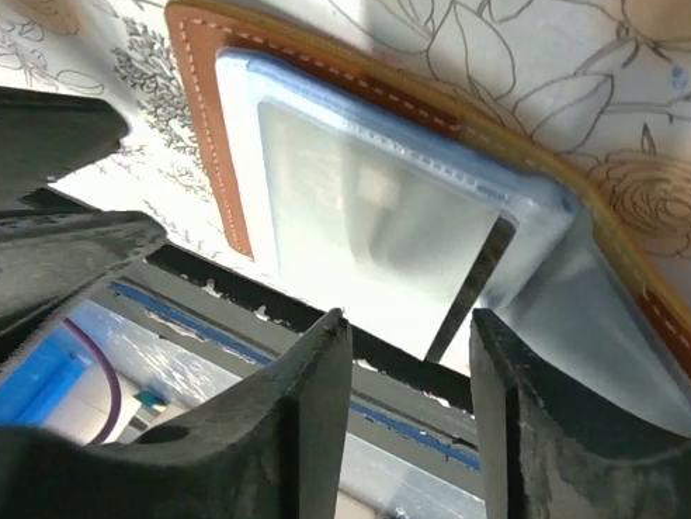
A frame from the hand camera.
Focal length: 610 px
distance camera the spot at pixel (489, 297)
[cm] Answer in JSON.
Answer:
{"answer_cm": 13.1}
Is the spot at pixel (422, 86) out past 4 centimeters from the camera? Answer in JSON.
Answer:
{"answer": true}
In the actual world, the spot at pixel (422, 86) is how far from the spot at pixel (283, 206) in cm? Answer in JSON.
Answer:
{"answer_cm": 5.4}
